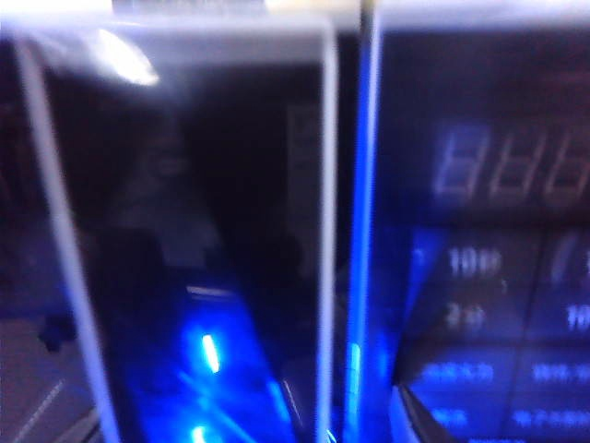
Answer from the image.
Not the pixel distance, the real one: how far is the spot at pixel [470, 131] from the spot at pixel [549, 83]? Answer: 1.6 cm
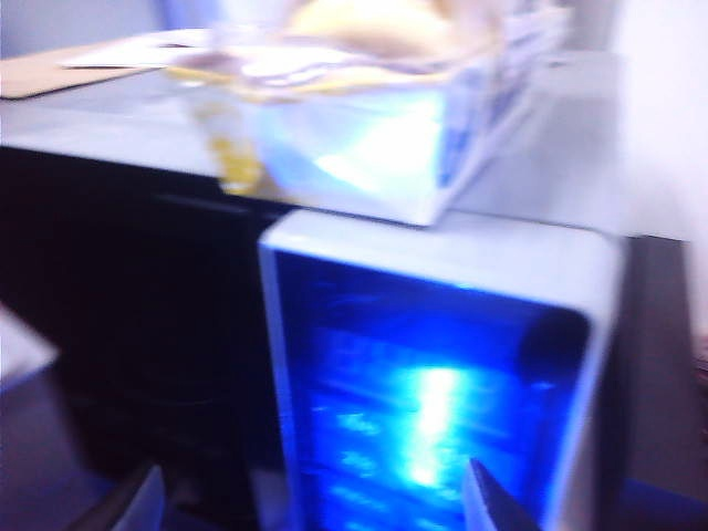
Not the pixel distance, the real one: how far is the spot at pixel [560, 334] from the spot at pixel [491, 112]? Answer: 7.5 cm
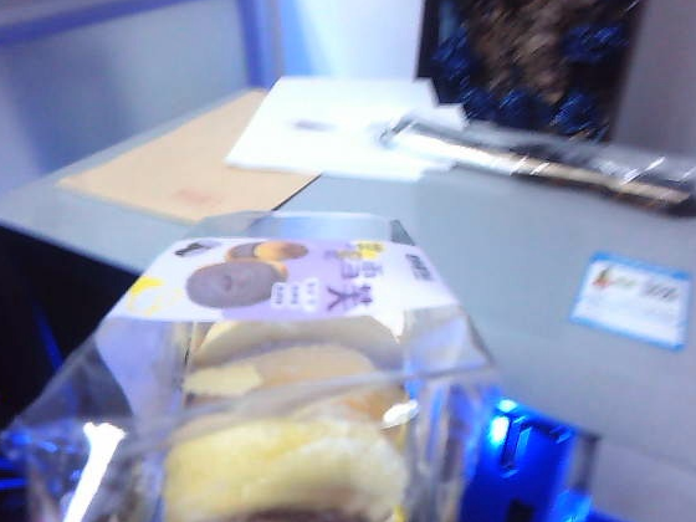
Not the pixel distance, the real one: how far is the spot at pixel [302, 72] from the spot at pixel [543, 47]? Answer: 41.6 cm
